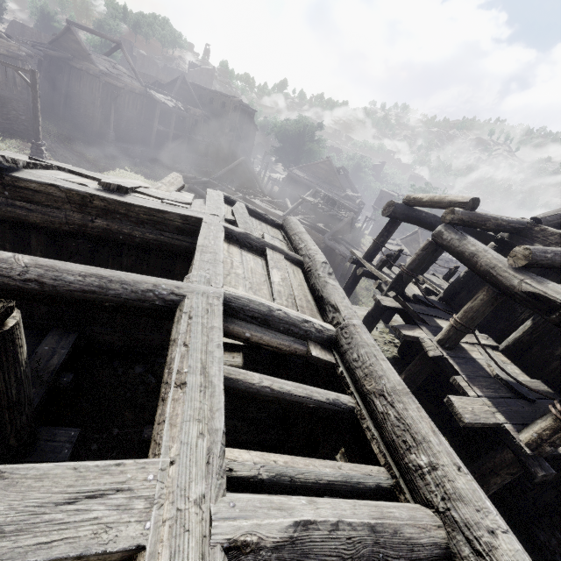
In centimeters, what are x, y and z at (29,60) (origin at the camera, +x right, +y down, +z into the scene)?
(-2003, -1752, 2238)

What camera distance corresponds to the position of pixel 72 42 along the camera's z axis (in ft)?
90.1

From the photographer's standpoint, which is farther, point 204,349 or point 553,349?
point 553,349

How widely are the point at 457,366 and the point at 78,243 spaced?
7.65m

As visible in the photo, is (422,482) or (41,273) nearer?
(422,482)

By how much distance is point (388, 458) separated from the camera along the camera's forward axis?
2.62 metres

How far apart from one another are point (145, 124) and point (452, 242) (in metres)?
37.2

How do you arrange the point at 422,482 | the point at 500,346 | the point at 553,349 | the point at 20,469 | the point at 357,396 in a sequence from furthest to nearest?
the point at 500,346 > the point at 553,349 > the point at 357,396 > the point at 422,482 > the point at 20,469

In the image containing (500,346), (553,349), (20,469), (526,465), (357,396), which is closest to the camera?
(20,469)

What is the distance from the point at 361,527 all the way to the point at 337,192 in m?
42.3

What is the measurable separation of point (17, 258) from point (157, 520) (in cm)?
257

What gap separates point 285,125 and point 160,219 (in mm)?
52343

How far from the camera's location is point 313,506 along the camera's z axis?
5.78ft

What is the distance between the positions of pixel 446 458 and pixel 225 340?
5.30 meters

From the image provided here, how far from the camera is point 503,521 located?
6.74 ft

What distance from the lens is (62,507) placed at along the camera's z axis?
130 cm

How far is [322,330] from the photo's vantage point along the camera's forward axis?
12.6ft

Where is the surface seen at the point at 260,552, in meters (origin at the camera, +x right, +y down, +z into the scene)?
(-0.10, 1.39, 1.44)

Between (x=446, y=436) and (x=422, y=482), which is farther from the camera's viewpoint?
(x=446, y=436)

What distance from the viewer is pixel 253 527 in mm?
1485

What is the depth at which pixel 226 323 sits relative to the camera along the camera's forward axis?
10.5 ft

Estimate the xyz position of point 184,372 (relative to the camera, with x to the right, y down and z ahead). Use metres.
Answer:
(-0.73, 0.70, 2.13)

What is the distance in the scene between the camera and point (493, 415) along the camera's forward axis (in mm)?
4922
